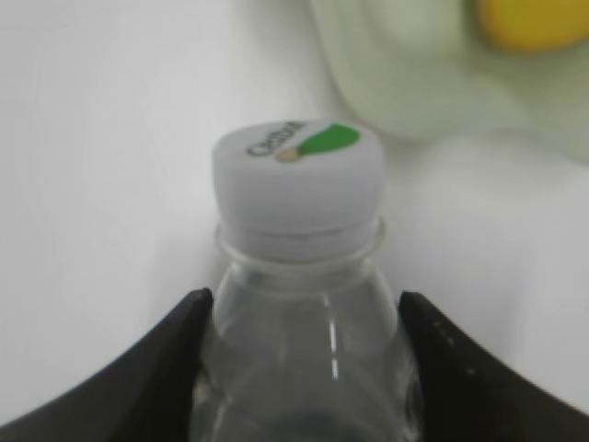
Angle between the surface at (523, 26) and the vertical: 43°
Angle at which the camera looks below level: 83°
